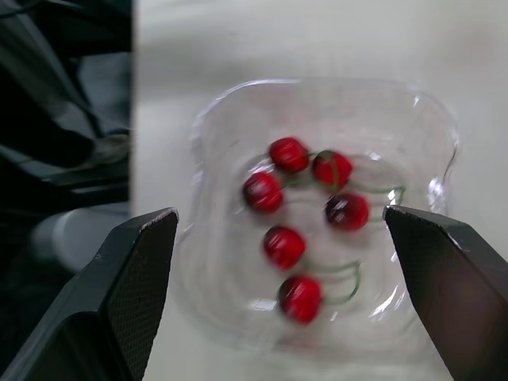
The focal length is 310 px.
Q: Would the robot find the pinched cherry located at (282,242) too wide for its fingers, which open to 1.8 centimetres? (yes/no)
A: Yes
Q: For the red cherry located at (288,152) to reach the location of the pinched cherry located at (282,242), what distances along the camera's left/right, up/down and forward/back are needed? Use cm.
A: Left: 0.6 centimetres, down: 6.4 centimetres and back: 2.5 centimetres
Q: I need to know whether the red cherry located at (288,152) is too wide for fingers that open to 1 centimetre. Is it? (yes/no)
A: Yes
